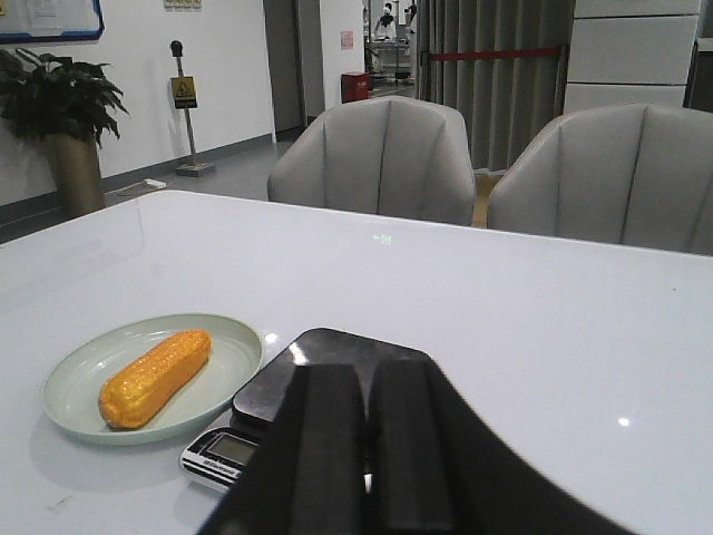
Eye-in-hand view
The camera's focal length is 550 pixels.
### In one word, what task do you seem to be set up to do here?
Weighing

### Quick check: how far is the scale at (323,351) from the surface at (330,265) (centimeters)?
Approx. 29.6 centimeters

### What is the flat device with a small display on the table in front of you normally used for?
It is normally used for weighing things.

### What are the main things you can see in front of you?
Plate, toy corn, digital scale, table, chairs, potted plant

### Which of the surface at (440,237) and the scale at (323,351) is the camera farther from?
The surface at (440,237)

### Quick sanity check: the surface at (625,163) more than 200 centimeters out from the camera? (Y/N)
N

### How far would I have to move to get from the surface at (400,153) to the surface at (440,237) in a straight line (centimeters)?
Approx. 43.1 centimeters

